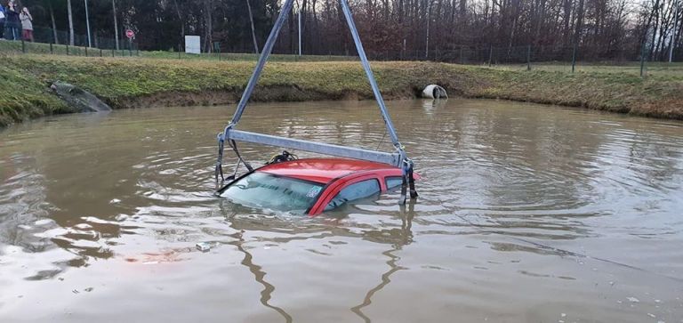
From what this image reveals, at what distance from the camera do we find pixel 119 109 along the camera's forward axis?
22.9 m

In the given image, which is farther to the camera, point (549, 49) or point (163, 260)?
point (549, 49)

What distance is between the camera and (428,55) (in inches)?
1956

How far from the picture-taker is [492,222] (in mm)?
7105

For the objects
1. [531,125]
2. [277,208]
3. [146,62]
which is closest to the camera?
[277,208]

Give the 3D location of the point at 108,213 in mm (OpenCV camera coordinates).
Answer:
(-3089, 697, 7188)

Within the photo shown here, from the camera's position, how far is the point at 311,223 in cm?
654

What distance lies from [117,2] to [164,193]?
55.9 meters

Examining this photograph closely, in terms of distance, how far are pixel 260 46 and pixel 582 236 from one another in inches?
2442

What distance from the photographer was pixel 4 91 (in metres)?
17.7

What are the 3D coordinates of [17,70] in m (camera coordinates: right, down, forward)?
(-12.48, -3.49, 20.84)

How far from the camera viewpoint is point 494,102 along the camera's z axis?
99.0 feet

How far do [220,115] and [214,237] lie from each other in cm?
1590

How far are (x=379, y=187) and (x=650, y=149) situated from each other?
365 inches

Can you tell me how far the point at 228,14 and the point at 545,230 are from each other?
202 feet

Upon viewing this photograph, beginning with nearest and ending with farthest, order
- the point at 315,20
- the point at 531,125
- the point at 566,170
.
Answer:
the point at 566,170 → the point at 531,125 → the point at 315,20

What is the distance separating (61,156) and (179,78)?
1601 centimetres

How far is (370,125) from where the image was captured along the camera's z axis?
18.6 metres

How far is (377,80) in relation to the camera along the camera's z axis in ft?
110

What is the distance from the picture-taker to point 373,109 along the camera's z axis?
2542cm

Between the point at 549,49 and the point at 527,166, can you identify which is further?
the point at 549,49

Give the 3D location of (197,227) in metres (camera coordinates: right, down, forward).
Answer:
(-1.76, 0.80, 6.62)

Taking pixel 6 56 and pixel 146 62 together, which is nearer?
pixel 6 56
